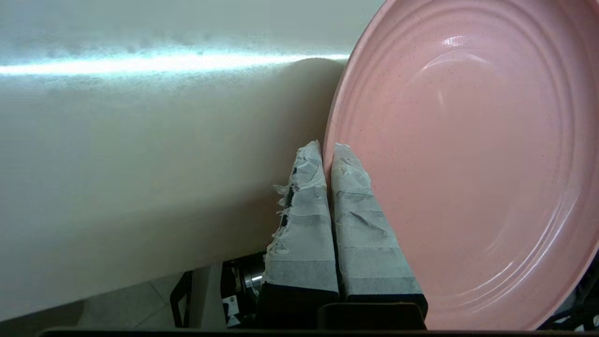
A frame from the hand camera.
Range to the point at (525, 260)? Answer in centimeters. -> 18.8 cm
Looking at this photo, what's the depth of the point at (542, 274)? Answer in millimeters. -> 184 mm
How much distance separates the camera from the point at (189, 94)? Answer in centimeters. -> 17.6 cm
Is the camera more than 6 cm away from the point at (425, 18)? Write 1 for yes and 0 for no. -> 1
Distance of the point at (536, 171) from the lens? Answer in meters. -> 0.188 m
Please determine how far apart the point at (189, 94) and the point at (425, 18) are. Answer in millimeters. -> 131 mm
